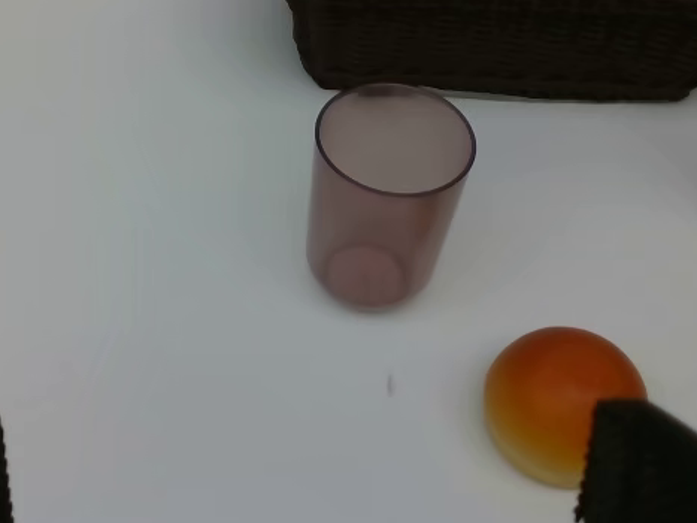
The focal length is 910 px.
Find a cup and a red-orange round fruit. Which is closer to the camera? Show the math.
Cup: pixel (393, 160), depth ≈ 44.0 cm
Red-orange round fruit: pixel (547, 381), depth ≈ 38.8 cm
Comparison: 38.8 < 44.0
Answer: red-orange round fruit
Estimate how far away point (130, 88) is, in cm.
55.7
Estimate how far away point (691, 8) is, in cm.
47.6
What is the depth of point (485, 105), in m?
0.562
